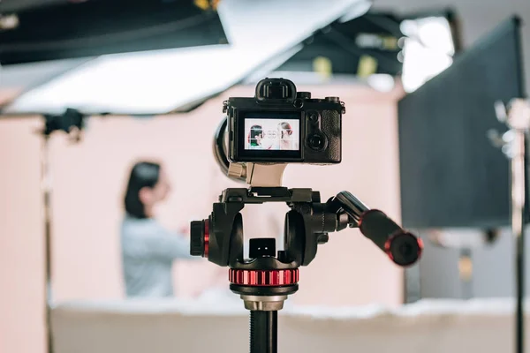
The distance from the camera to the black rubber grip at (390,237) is 735 millimeters.
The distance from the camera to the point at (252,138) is 842 millimeters.
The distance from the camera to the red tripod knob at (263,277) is 842 millimeters.
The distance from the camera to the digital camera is 852 millimeters.
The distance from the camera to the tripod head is 869 millimeters.
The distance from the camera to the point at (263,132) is 844 millimeters.
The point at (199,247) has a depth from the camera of 850 millimeters.
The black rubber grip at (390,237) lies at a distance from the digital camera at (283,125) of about 192 millimeters.
